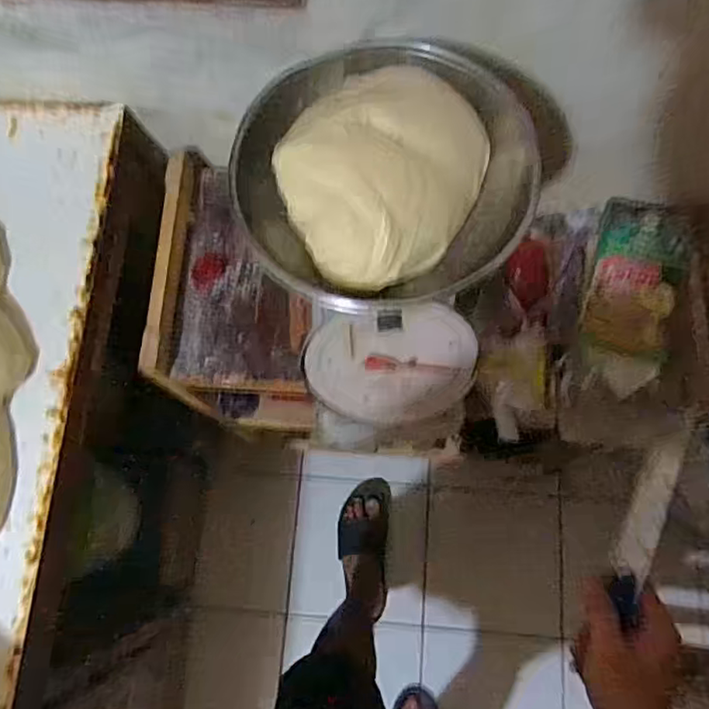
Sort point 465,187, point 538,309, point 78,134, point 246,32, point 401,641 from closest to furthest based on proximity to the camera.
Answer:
point 465,187 → point 246,32 → point 78,134 → point 538,309 → point 401,641

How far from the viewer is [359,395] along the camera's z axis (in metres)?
0.661

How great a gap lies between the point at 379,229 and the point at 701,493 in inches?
35.42

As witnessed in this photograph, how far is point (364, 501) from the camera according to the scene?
1319 millimetres

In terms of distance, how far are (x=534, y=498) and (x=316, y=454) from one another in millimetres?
505

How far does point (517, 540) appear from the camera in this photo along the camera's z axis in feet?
4.372

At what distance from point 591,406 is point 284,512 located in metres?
0.791

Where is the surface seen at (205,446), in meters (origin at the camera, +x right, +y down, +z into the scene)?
(-0.328, 0.203, 1.301)

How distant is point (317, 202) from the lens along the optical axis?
46.5 centimetres

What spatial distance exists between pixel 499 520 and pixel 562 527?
13.8 centimetres

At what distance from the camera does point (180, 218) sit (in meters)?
0.785

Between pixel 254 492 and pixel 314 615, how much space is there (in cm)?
30.3

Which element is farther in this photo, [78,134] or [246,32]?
[78,134]

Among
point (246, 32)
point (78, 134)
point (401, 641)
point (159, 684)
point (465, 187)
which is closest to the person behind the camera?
point (465, 187)

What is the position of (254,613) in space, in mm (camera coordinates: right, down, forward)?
(-221, 570, 1296)

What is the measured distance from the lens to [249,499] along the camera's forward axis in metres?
1.342

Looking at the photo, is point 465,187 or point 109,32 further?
point 109,32

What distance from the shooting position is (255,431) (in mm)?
1357

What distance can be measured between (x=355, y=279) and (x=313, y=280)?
0.116 ft

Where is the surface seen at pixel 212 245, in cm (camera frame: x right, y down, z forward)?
(-18.9, -14.5, 78.5)

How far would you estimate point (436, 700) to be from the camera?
124.2cm

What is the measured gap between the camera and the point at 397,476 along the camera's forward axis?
136.2 cm

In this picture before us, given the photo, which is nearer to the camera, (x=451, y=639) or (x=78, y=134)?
(x=78, y=134)
